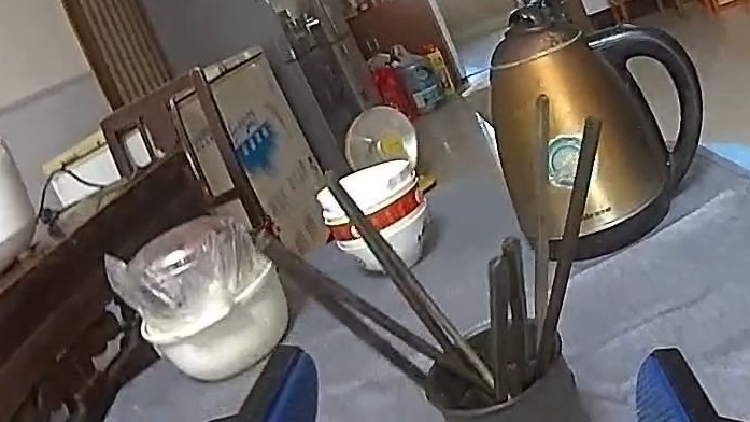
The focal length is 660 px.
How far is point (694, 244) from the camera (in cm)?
56.4
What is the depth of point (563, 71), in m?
0.589
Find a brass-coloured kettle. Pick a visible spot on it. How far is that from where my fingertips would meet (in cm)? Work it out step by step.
Where the fingertips would meet: at (476, 364), depth: about 12.9 cm
Brass-coloured kettle: at (540, 57), depth: about 59.1 cm
Ahead = object depth - fingertip depth = 59.1 - 12.9 = 46.2 cm
Right of the fingertips: about 6.2 cm
Down from the fingertips: about -14.9 cm
Distance = sqrt(ahead^2 + right^2 + down^2) = sqrt(46.2^2 + 6.2^2 + (-14.9)^2) = 48.9 cm
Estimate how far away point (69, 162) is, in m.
1.803
